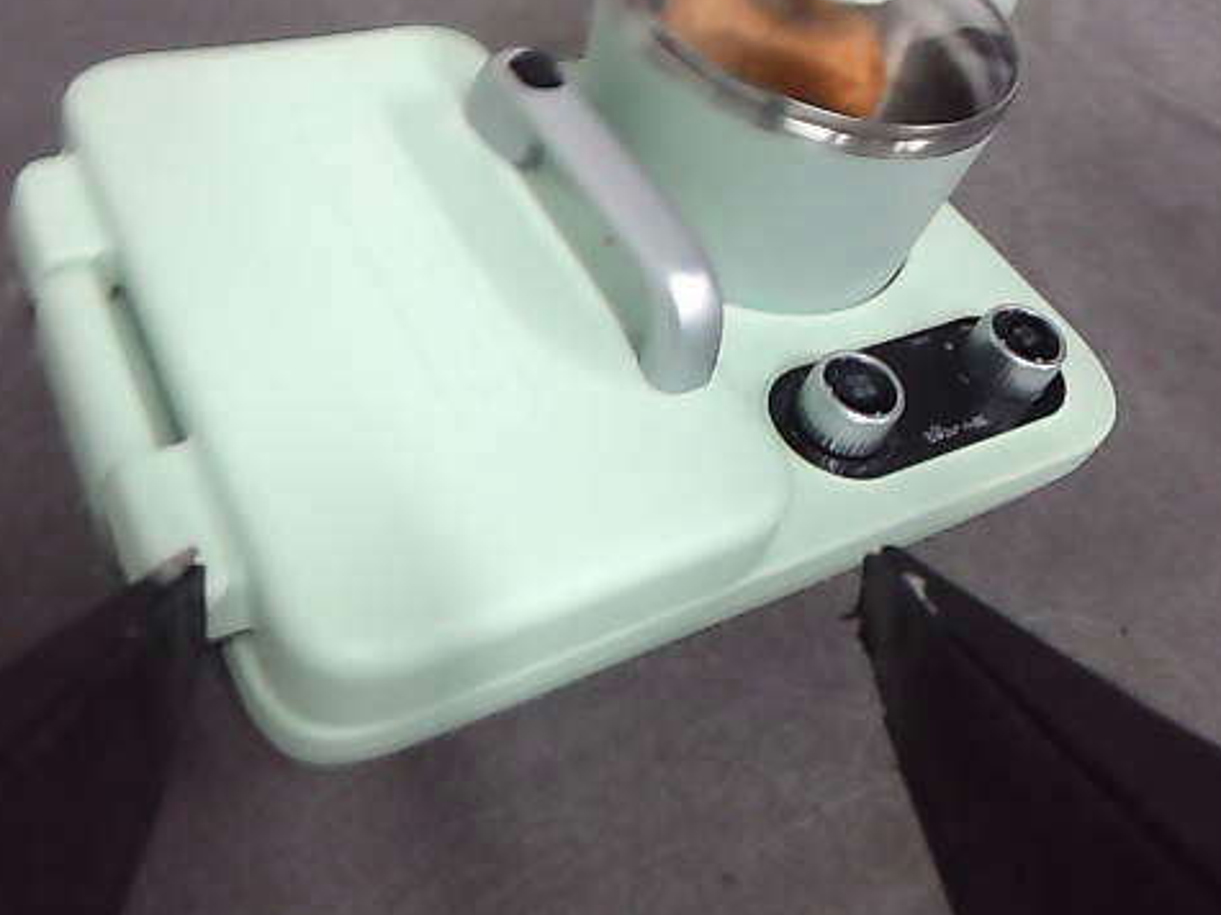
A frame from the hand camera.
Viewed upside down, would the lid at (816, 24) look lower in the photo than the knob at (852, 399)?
yes
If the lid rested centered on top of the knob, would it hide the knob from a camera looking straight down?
yes
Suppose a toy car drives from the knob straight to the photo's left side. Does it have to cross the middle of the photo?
yes
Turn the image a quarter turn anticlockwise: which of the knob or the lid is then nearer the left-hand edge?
the lid
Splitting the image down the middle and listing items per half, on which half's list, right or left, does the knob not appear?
left
